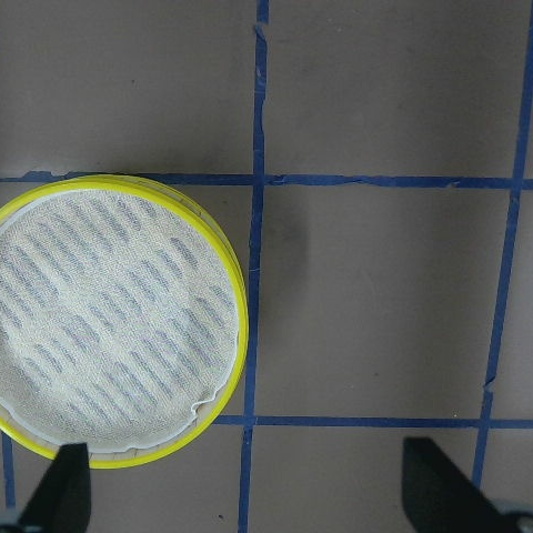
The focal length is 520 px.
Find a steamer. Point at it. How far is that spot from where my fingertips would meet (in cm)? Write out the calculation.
Where the fingertips would meet: pixel (242, 452), depth ≈ 16.0 cm
Steamer: pixel (102, 332), depth ≈ 40.9 cm
Ahead = object depth - fingertip depth = 40.9 - 16.0 = 24.9 cm
Right of the fingertips ≈ -9.2 cm
Down from the fingertips ≈ -0.5 cm
Distance = sqrt(ahead^2 + right^2 + down^2) = sqrt(24.9^2 + (-9.2)^2 + (-0.5)^2) = 26.5 cm
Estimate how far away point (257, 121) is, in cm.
46.0
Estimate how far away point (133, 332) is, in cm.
40.9
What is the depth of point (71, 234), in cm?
39.3
